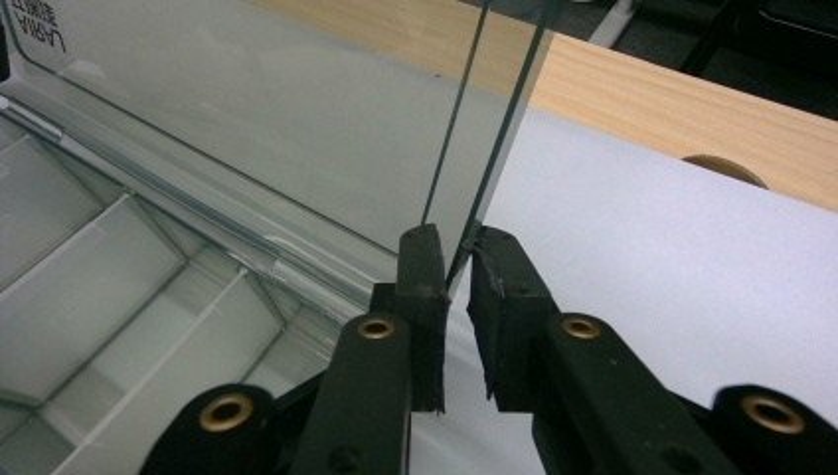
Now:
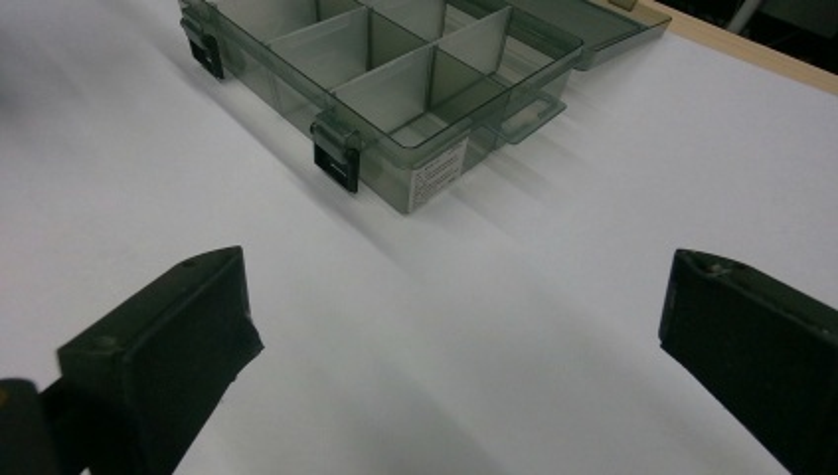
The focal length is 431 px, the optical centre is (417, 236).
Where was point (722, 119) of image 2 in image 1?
[689, 322]
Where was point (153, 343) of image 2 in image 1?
on the gripper
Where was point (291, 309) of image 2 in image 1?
out of view
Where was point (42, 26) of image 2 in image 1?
out of view
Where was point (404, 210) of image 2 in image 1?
out of view
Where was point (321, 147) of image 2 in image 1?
out of view
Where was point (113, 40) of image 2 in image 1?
out of view
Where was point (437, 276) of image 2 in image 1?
out of view
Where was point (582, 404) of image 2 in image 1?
out of view
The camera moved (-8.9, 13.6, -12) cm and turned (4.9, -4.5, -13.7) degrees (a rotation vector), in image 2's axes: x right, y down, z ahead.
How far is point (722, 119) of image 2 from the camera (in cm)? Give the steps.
Match in image 1: (689, 322)
Lens distortion: small
Corrected for the turn = (689, 322) rotated by (-4.9, 4.5, 13.7) degrees = (712, 439)
Shift in y = 439 - 119 = 320 px
Pixels from centre = 439 - 236 = 203 px
Depth = (focal length * move down - pixels from centre * move ahead) / shift = (431 * 13.6 - 203 * (-12)) / 320 = (5861.6 - (-2436)) / 320 = 8297.6 / 320 = 25.9 cm
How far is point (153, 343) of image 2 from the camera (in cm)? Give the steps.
Match in image 1: it moves with the camera, so can't triangulate
Estimated depth ~ 6.0 cm
